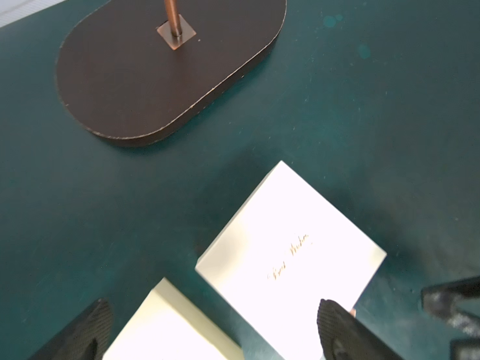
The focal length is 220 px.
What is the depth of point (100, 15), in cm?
18.8
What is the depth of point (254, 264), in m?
0.141
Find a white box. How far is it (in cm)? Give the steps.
Pixel: (289, 255)
Edge pixels: (247, 321), (341, 213)
Span in pixels = √((341 − 247)² + (321 − 213)²) = 143 px
Actual span ≈ 9.0 cm
Distance from the camera = focal length × actual span ÷ span in pixels = 220 × 9.0 ÷ 143 = 13.8 cm
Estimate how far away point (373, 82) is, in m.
0.204
